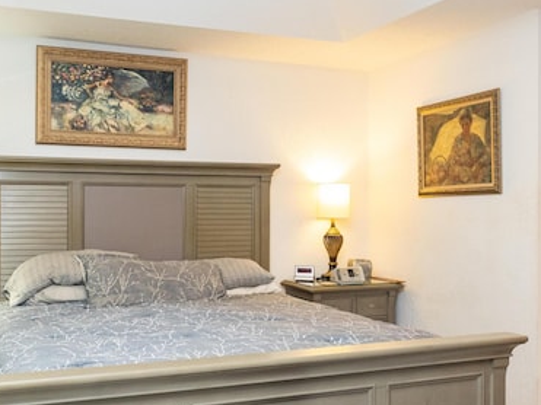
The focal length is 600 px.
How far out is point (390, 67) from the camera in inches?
184

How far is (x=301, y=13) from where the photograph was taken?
12.9 ft

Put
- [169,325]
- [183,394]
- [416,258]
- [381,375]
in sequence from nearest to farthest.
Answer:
[183,394] → [381,375] → [169,325] → [416,258]

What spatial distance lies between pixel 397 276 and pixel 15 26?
10.2 ft

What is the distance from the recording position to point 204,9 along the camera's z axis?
3.64 metres

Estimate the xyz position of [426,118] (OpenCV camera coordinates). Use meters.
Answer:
(1.04, -0.56, 4.25)

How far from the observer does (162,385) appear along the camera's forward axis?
5.97 ft

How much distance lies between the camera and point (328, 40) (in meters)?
4.04

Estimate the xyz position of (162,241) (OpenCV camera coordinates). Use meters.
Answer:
(-0.74, 0.26, 4.02)

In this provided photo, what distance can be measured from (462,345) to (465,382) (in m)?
0.16

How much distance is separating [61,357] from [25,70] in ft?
7.67

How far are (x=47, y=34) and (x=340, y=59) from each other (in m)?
2.05

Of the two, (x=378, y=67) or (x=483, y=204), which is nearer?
(x=483, y=204)

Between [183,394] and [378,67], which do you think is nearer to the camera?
[183,394]

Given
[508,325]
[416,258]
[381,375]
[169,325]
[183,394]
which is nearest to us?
[183,394]

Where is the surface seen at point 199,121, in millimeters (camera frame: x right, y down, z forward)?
(-509, -570, 4234)

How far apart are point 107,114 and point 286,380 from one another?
2.49 meters

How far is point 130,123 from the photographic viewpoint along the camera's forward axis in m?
3.98

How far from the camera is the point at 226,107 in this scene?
4337 millimetres

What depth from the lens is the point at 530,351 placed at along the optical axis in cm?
345

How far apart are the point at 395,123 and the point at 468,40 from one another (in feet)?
2.70

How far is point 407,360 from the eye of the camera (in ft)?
7.37

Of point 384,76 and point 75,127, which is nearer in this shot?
point 75,127
